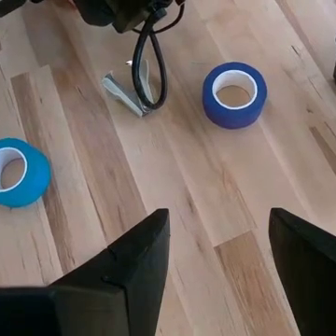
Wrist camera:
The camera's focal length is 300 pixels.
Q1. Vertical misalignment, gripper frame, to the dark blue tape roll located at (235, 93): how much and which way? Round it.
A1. 0.02 m up.

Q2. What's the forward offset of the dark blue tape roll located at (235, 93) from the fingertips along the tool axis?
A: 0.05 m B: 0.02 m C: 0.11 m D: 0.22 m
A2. D

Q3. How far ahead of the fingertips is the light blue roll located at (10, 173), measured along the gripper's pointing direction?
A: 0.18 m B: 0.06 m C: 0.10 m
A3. A

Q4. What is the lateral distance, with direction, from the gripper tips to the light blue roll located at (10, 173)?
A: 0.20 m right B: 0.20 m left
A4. B

